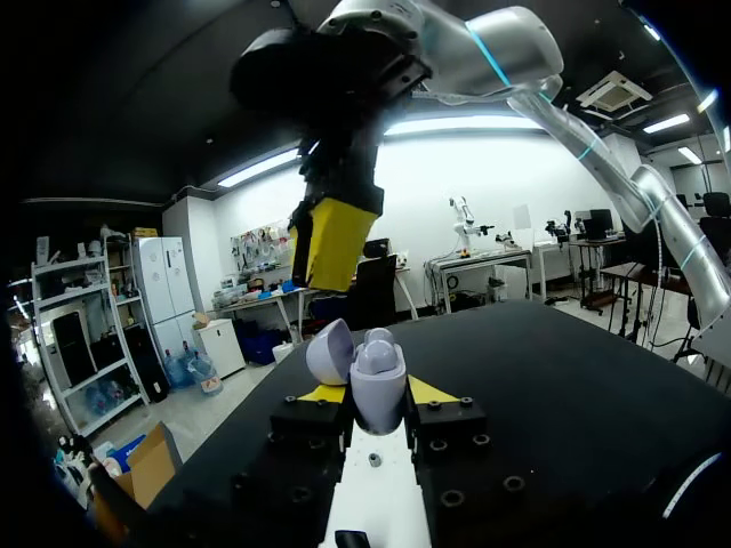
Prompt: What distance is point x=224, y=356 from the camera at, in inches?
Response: About 85.4 inches

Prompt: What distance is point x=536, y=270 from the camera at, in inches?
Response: About 111.5 inches

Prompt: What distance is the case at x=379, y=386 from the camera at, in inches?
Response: About 3.6 inches

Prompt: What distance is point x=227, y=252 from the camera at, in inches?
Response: About 126.3 inches

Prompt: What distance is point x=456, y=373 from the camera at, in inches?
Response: About 13.8 inches

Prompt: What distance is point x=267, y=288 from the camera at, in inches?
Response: About 125.8 inches

